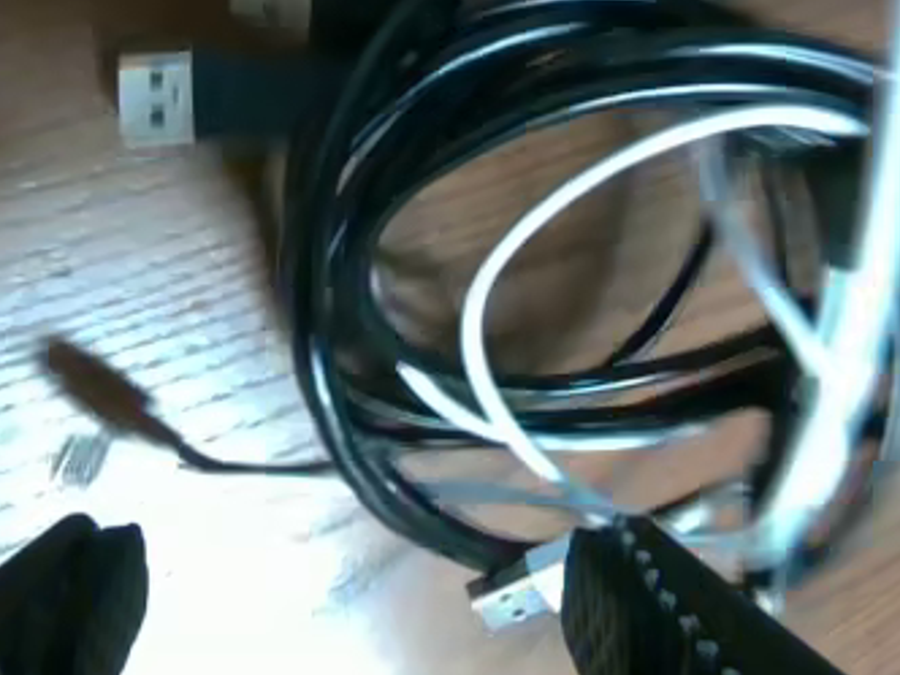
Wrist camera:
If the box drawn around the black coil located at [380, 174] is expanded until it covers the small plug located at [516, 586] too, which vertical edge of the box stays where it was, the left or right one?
Left

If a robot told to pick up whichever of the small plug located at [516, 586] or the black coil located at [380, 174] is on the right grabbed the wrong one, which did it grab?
The black coil

